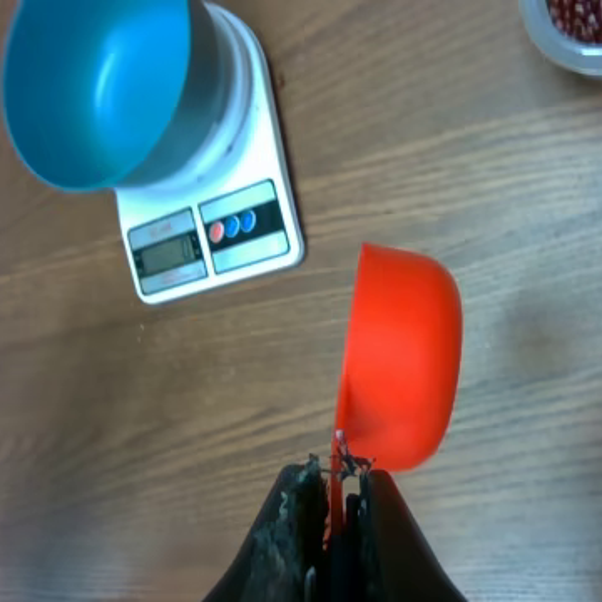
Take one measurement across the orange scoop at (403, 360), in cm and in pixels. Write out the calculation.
Real size ≈ 2.7 cm
Endpoints: (344, 352), (458, 369)
Apparent size = √((458 − 344)² + (369 − 352)²) = 115 px
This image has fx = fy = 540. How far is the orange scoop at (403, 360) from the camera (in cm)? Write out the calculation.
Distance = focal length × real size ÷ apparent size = 540 × 2.7 ÷ 115 = 12.7 cm
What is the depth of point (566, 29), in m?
0.28
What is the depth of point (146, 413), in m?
0.45
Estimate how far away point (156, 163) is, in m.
0.34
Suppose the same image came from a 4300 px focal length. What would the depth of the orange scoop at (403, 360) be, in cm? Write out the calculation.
Distance = focal length × real size ÷ apparent size = 4300 × 2.7 ÷ 115 = 101.0 cm
